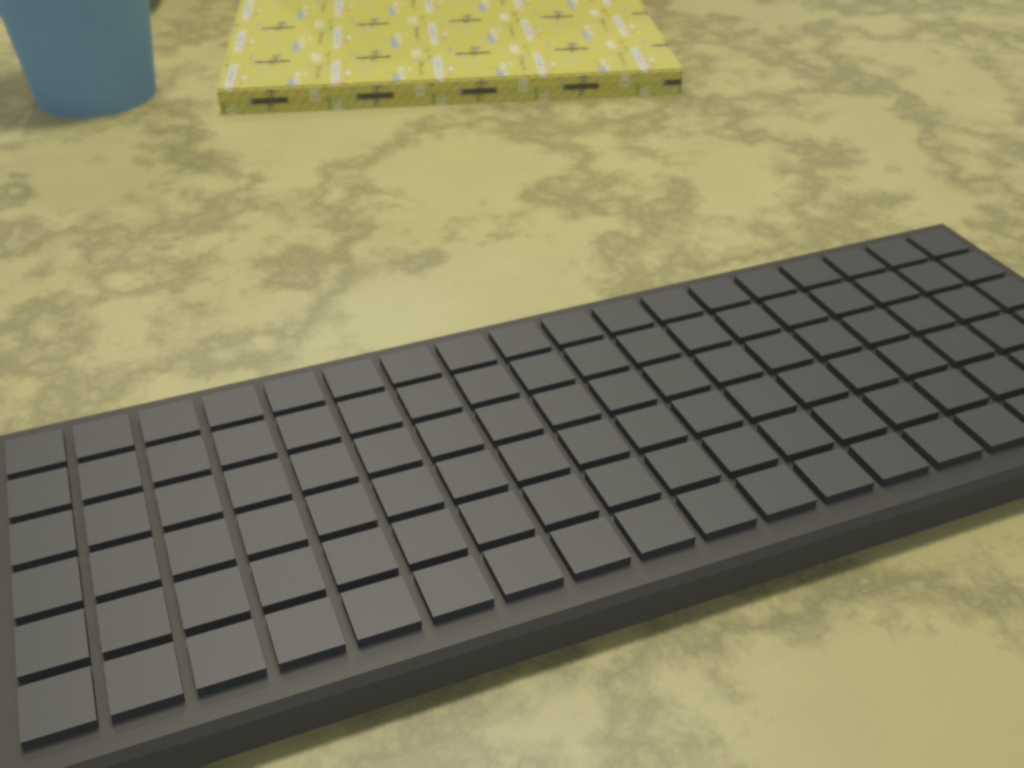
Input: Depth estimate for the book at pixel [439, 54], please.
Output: 23.0 inches
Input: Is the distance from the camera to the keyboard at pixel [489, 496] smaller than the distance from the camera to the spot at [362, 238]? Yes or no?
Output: yes
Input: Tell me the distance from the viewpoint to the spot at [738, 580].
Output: 11.5 inches
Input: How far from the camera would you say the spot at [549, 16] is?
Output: 24.9 inches
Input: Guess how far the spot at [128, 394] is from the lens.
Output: 14.5 inches
